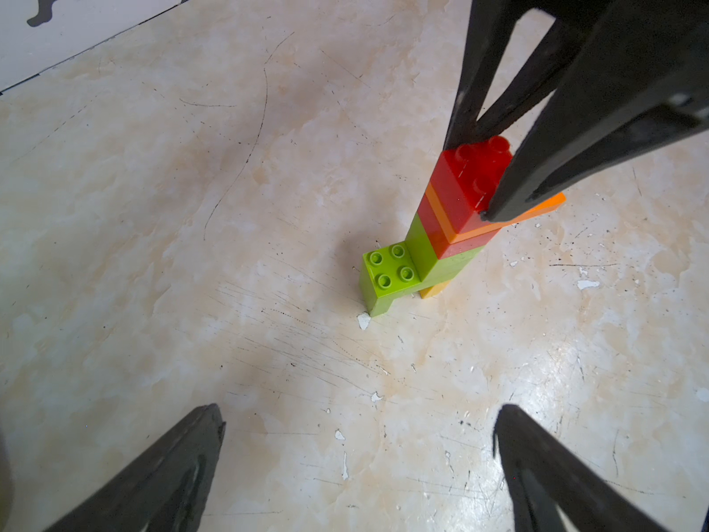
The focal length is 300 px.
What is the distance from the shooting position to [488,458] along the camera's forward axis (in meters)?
0.220

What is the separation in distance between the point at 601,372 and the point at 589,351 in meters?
0.016

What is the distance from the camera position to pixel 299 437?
0.219m

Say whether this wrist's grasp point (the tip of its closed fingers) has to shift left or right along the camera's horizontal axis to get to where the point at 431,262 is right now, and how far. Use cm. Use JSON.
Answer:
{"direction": "right", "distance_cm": 4.7}

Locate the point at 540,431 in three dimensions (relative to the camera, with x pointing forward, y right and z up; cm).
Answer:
(8.2, 5.0, -4.2)

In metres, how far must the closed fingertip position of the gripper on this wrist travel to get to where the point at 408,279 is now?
0.115

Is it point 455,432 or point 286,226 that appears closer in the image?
point 455,432

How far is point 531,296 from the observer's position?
0.860 ft

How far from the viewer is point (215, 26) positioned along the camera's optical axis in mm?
367

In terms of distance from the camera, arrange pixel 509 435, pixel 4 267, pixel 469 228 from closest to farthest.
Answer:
pixel 509 435, pixel 469 228, pixel 4 267

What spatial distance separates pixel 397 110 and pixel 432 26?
0.155m

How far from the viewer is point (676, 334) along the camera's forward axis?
0.256 metres

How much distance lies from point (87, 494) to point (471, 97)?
315mm

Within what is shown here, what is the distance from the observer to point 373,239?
0.274m

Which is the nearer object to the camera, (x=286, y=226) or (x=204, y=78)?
(x=286, y=226)

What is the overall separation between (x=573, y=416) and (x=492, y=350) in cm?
7.0

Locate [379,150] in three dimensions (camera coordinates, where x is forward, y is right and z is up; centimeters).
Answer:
(31.0, 2.6, 11.4)

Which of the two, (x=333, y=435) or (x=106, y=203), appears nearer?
(x=333, y=435)

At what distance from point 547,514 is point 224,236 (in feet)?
0.878

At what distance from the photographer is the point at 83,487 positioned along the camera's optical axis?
20.3 cm

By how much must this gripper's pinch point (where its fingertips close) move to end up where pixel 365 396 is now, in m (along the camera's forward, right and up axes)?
(0.132, 0.009, -0.045)

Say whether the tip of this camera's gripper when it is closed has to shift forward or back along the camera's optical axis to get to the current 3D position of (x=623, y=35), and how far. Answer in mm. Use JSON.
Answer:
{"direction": "back", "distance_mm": 31}

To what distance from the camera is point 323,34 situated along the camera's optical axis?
0.370 meters

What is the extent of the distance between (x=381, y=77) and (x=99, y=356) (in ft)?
1.240

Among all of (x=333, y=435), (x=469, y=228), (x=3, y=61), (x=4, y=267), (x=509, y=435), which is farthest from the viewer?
(x=3, y=61)

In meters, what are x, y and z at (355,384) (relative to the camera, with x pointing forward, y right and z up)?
(0.232, 0.001, -0.085)

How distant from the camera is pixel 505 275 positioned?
0.268 metres
